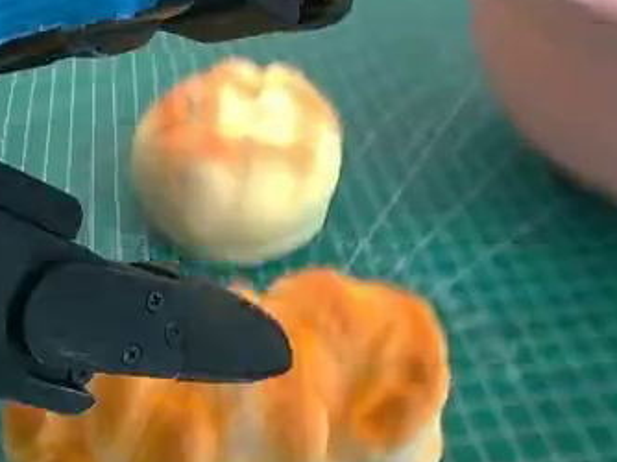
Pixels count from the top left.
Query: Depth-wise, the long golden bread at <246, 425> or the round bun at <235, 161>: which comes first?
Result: The long golden bread
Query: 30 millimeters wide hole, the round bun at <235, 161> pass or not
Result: No
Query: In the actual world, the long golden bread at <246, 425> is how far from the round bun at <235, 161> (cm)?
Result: 9.3 centimeters
